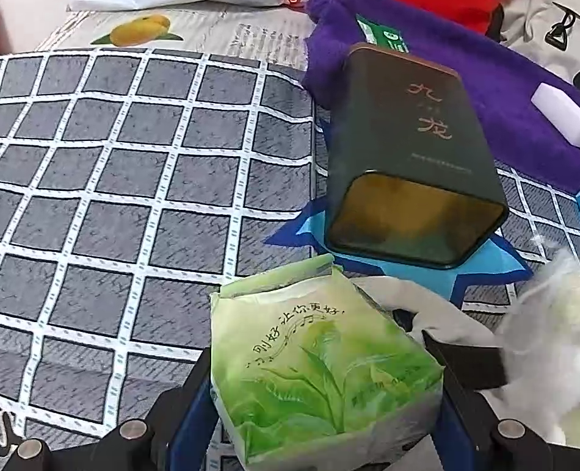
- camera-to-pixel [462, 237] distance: 17.4 centimeters.
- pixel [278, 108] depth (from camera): 24.0 centimeters.
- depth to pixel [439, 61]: 34.7 centimeters.
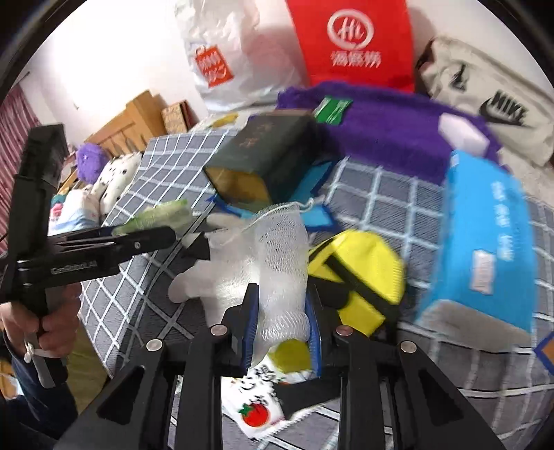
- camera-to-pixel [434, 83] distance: 25.0 centimeters.
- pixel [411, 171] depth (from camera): 19.8 centimeters.
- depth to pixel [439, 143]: 21.9 centimeters.
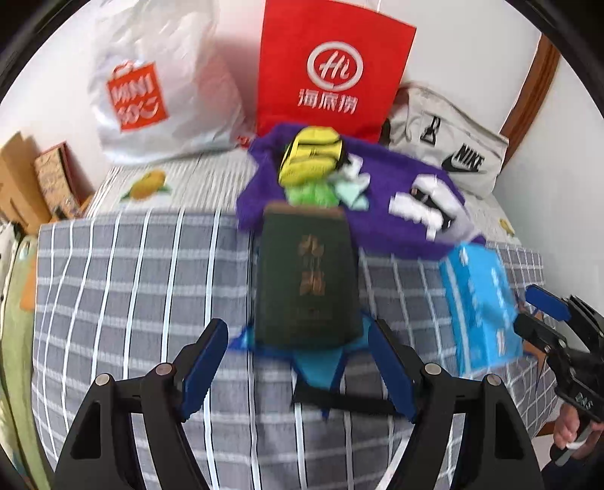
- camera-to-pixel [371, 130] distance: 35.4 centimeters.
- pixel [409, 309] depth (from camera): 23.8 centimeters.
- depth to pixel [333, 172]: 26.5 centimeters.
